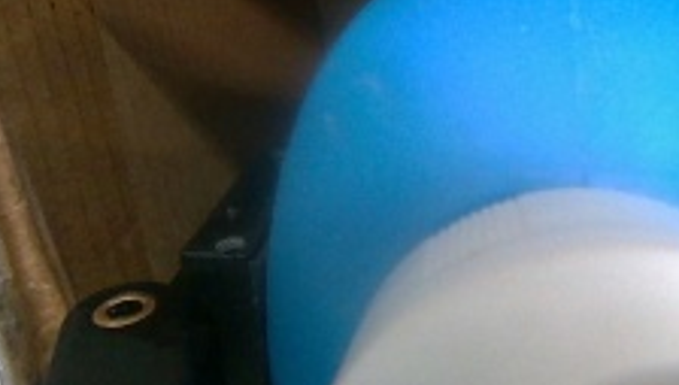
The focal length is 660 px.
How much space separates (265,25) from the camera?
0.512ft

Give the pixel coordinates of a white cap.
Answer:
(619, 368)

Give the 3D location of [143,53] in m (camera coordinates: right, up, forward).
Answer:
(-0.029, 0.021, 0.103)

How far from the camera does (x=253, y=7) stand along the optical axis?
0.493 ft

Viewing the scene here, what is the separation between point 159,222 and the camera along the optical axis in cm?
9.6

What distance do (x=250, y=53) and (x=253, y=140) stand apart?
0.022 meters

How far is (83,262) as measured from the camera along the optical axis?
78mm

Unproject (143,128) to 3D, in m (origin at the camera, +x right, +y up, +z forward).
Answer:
(-0.028, 0.010, 0.101)

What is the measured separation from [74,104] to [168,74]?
2.6cm

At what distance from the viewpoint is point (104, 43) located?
94 mm

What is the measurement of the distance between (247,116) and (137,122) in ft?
0.127

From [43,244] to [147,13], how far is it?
43 mm

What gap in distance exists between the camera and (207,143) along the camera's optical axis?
0.116m

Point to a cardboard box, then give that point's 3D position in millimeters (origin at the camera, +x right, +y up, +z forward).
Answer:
(68, 80), at (-33, 14, 85)

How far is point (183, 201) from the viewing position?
10.3 centimetres

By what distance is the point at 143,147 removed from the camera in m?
0.100
